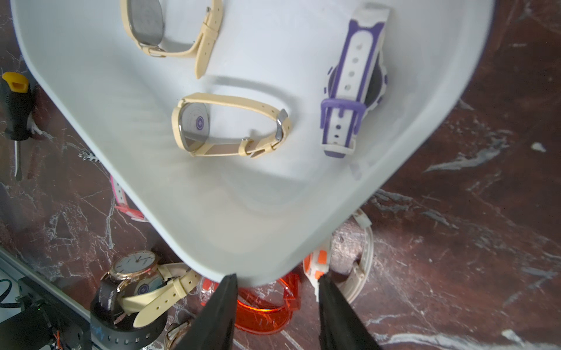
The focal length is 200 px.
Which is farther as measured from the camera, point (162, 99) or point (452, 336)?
point (162, 99)

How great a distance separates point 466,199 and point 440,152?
28 mm

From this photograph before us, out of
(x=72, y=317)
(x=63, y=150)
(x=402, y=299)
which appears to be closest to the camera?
(x=402, y=299)

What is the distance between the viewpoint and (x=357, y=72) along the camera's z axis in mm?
87

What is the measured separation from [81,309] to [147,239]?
21.7cm

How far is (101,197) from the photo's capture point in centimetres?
24.2

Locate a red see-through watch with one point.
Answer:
(263, 305)

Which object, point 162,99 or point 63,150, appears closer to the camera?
point 162,99

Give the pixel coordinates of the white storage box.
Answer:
(242, 212)

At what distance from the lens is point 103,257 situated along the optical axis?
261mm

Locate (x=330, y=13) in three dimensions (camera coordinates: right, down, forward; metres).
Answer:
(0.032, -0.086, 0.114)

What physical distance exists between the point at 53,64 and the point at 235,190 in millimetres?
152

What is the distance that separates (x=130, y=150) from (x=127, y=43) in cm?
11.1

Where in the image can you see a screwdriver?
(17, 100)

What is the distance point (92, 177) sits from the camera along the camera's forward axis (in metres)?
0.244

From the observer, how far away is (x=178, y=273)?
0.200 m

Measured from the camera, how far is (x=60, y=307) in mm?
314

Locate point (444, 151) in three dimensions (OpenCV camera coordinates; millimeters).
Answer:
(96, -11, 112)

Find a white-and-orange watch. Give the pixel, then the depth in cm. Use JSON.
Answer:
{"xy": [318, 263], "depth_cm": 11.5}

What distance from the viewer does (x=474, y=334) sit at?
0.120 meters

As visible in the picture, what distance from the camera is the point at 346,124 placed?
9.1cm
